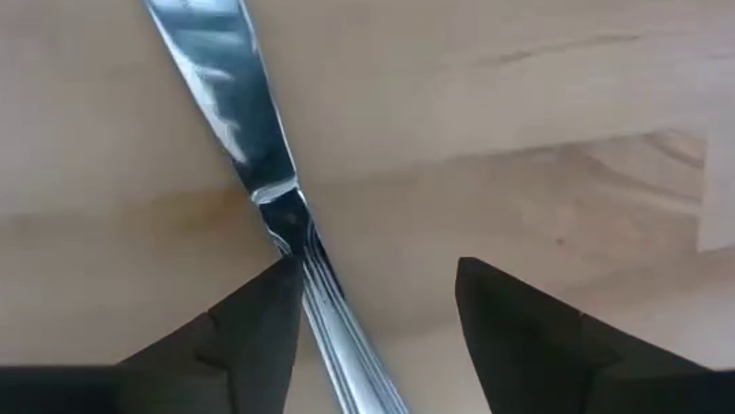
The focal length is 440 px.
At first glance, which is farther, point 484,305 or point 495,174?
point 495,174

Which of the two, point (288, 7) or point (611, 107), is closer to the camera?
point (288, 7)

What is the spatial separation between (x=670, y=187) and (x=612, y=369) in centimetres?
11.9

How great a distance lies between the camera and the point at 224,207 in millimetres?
102

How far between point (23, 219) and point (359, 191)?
7.5 centimetres

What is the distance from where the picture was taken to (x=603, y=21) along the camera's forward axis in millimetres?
128

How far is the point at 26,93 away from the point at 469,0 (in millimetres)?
102

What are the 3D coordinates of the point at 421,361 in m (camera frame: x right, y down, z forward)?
(0.016, 0.045, 0.132)

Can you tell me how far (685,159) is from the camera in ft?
0.496

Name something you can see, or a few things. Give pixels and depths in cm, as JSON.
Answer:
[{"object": "slim silver table knife", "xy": [245, 130], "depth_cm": 9.9}]

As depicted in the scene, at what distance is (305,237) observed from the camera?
110 millimetres

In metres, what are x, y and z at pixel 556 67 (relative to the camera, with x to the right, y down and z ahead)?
(0.053, -0.039, 0.126)

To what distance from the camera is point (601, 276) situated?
5.90 inches

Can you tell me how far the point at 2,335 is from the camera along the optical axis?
0.301ft

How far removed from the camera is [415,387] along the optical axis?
0.134 meters

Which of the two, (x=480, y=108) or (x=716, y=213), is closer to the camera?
(x=480, y=108)

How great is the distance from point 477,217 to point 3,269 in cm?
11.5

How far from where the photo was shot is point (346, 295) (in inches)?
4.67
